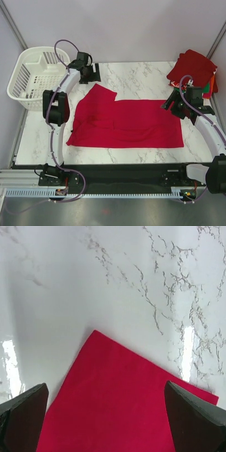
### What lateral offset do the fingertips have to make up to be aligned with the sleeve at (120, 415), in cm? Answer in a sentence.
It's 1.6 cm to the right.

